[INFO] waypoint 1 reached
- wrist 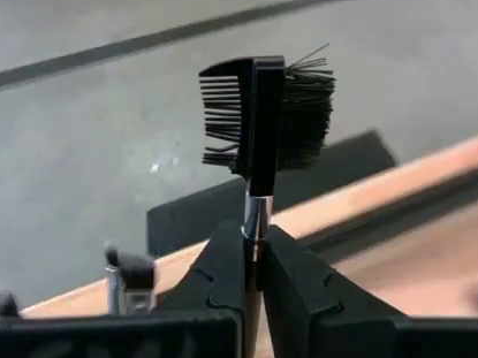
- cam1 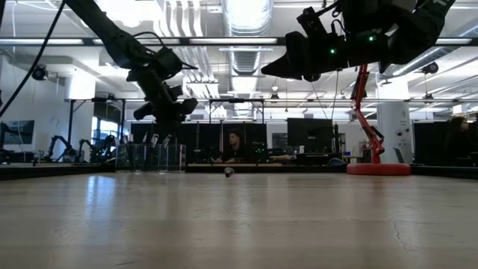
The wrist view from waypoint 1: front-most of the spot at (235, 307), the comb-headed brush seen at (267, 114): The spot at (235, 307)
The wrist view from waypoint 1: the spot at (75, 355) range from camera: 3.6 cm
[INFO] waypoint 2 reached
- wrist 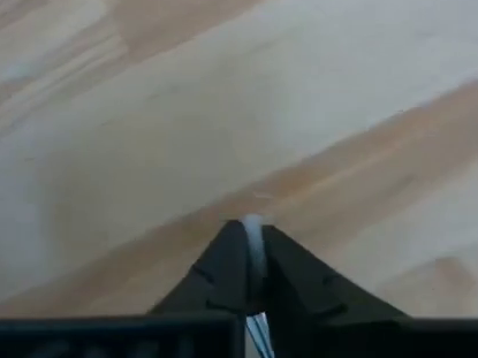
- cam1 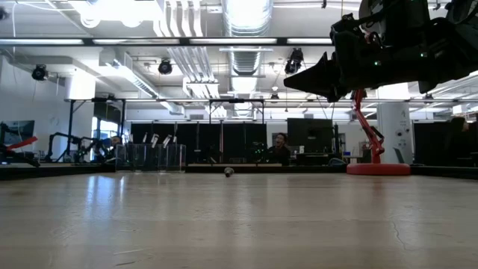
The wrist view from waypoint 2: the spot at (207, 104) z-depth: 10.1 cm
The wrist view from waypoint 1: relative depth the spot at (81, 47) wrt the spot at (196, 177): 20.6 cm
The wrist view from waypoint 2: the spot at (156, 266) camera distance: 11.0 cm
